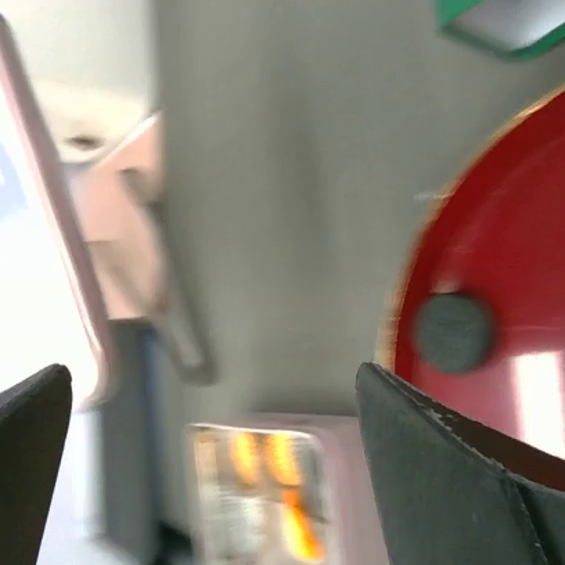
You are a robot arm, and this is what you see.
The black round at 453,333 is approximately 44 mm in width.
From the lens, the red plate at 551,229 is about 260 mm away.
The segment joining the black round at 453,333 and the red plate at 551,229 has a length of 71 mm.
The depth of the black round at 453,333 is 293 mm.
